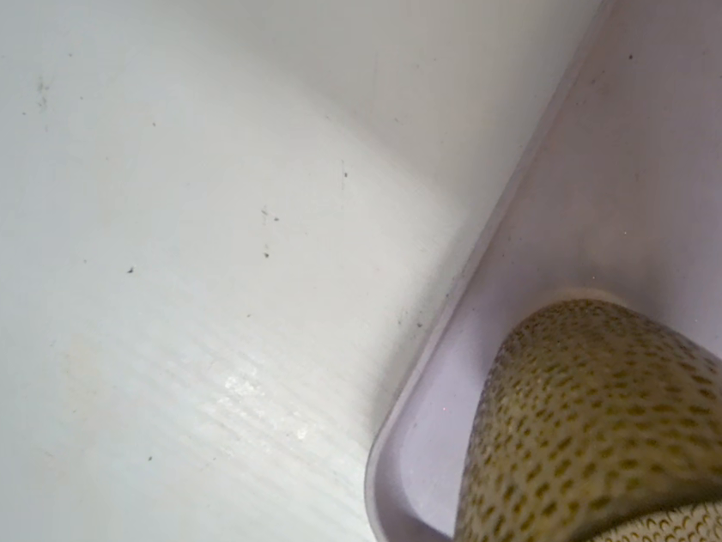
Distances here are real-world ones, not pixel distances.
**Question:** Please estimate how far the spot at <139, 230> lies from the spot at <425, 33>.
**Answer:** 9.4cm

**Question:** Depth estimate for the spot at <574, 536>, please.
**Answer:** 6.6cm

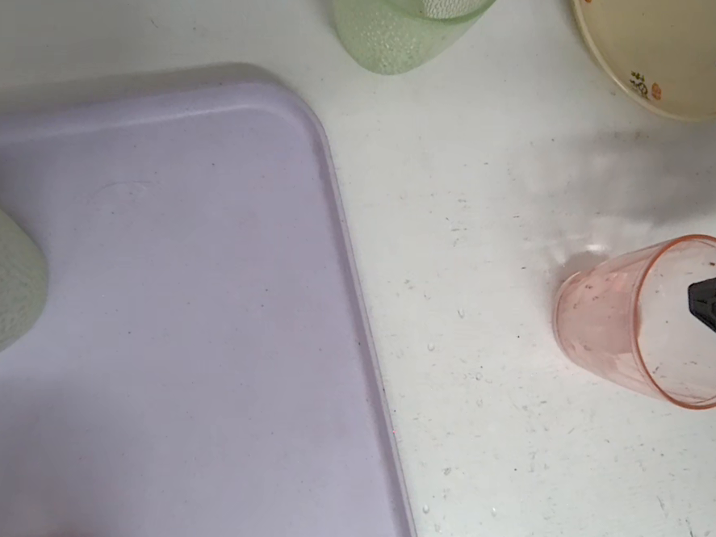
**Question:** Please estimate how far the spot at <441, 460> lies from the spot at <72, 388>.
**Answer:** 18.0cm

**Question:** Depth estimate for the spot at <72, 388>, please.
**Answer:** 25.1cm

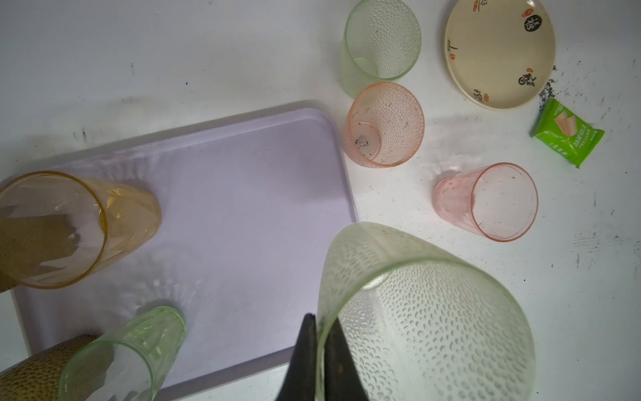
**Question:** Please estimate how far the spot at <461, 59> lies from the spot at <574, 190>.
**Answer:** 23.6cm

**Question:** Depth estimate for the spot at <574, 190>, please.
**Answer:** 31.6cm

